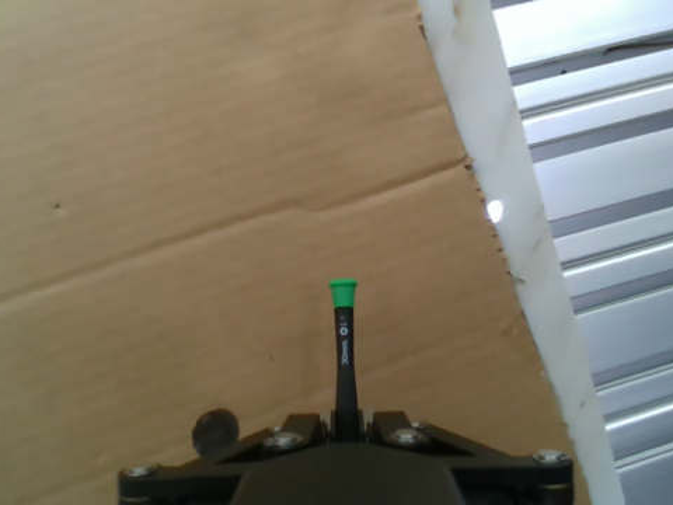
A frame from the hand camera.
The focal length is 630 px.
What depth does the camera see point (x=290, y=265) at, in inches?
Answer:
About 11.7 inches
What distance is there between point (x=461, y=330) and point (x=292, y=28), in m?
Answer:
About 0.164 meters
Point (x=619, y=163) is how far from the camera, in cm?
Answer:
About 32.1 centimeters
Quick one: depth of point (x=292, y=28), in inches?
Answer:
About 11.7 inches
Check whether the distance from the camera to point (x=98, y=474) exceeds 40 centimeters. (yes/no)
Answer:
No
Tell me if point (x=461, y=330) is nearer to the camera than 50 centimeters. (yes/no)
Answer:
Yes
